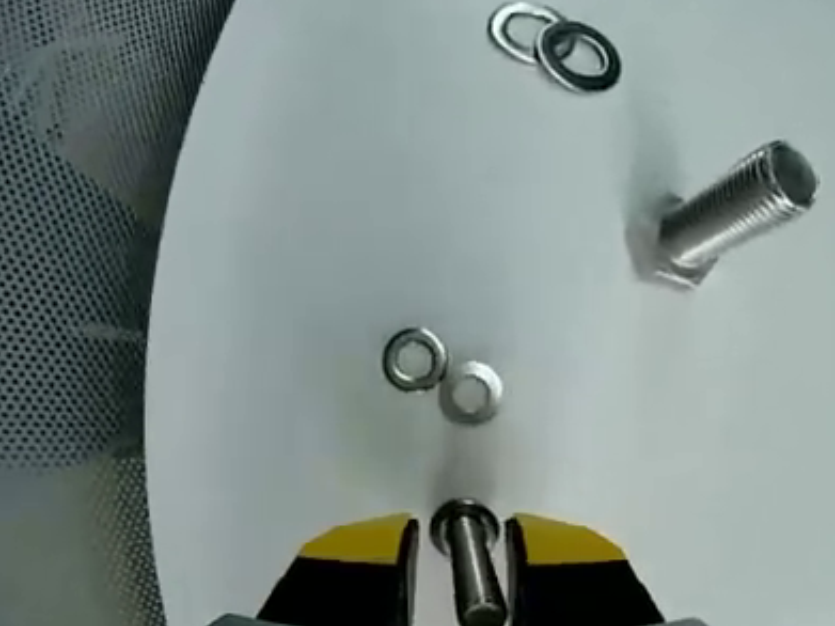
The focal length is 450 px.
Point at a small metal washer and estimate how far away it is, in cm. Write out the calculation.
Pixel: (415, 336)
Edge pixels: (383, 360), (447, 360)
Size in the image = 447 − 383 = 64 px
Actual size ≈ 2.0 cm
Depth = focal length × actual size ÷ size in the image = 450 × 2.0 ÷ 64 = 14.1 cm
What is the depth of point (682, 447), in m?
0.139
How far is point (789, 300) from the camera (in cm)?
14.6
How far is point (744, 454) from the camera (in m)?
0.138
